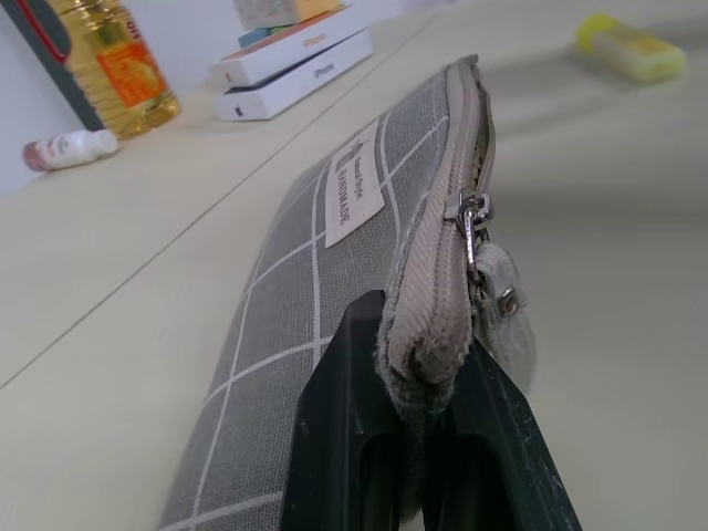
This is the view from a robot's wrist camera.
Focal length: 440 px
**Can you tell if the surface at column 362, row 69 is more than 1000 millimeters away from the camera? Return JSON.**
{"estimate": false}

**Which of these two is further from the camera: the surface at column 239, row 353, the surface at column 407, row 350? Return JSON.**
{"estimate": "surface at column 239, row 353"}

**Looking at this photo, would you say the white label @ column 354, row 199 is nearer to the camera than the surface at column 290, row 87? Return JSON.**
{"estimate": true}

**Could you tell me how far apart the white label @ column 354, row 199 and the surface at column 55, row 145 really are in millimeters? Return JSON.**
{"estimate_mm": 522}

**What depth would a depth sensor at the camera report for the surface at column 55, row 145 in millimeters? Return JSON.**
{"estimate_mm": 513}

